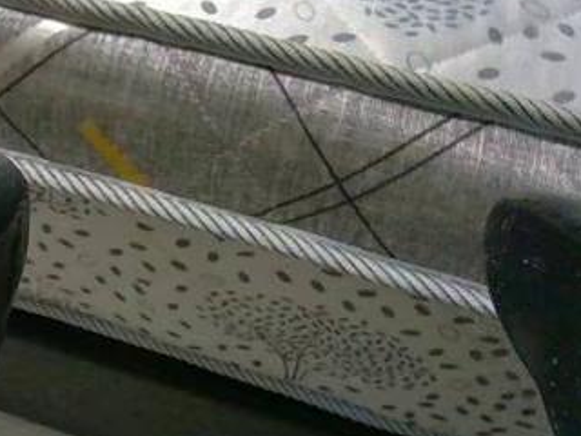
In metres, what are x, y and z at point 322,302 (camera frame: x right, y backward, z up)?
(0.013, -0.318, -0.035)

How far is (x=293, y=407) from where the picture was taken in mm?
421

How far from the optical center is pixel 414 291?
0.952ft

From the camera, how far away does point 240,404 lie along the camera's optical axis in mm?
426

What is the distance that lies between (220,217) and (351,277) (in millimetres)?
57

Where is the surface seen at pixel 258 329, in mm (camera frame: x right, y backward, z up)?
(-16, -354, -53)

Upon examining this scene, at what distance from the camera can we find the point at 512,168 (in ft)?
0.86

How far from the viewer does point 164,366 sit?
421mm

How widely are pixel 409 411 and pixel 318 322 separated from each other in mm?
82

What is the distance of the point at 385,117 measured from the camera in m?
0.26

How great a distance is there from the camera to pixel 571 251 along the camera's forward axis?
0.278 feet

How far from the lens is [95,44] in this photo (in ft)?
0.88

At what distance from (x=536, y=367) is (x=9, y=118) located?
9.74 inches

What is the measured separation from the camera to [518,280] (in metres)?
0.10

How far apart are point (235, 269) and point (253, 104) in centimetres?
8.2

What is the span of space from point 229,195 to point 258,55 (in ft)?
0.18

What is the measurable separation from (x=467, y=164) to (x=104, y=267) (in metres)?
0.18

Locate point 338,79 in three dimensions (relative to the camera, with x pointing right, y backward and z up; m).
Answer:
(0.017, -0.265, 0.050)
